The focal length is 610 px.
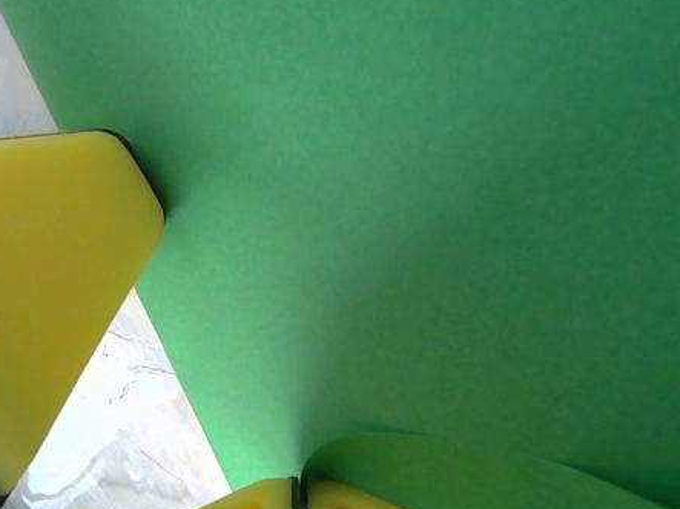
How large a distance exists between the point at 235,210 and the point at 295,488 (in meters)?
0.040

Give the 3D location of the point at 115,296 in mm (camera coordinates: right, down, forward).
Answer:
(-26, 5, 68)

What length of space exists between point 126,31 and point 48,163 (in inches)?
0.76

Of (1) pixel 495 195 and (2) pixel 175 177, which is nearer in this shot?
(1) pixel 495 195

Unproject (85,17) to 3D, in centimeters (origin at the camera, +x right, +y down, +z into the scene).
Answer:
(-3.2, -3.0, 7.5)

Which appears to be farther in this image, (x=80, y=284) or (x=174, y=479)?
(x=174, y=479)

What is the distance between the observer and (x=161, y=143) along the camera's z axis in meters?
0.077

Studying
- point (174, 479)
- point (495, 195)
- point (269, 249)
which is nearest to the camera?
point (495, 195)

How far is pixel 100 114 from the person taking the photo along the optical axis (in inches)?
3.27

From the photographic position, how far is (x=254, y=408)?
0.305 ft

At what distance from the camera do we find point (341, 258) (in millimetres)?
66

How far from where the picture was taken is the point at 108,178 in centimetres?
7.0

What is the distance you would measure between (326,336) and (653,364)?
0.036 metres

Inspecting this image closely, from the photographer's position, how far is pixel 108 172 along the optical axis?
0.071 m

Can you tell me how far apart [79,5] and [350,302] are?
51mm

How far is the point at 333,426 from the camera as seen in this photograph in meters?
0.081

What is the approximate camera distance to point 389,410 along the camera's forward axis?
0.235ft

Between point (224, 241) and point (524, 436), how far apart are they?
0.139 feet

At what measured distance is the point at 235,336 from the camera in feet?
0.285

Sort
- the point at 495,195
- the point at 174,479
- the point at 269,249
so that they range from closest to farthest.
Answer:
the point at 495,195 < the point at 269,249 < the point at 174,479

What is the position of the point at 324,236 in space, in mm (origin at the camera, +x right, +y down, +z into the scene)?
(-2, -2, 66)

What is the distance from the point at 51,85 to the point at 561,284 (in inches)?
3.02

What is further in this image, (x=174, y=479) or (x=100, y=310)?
(x=174, y=479)
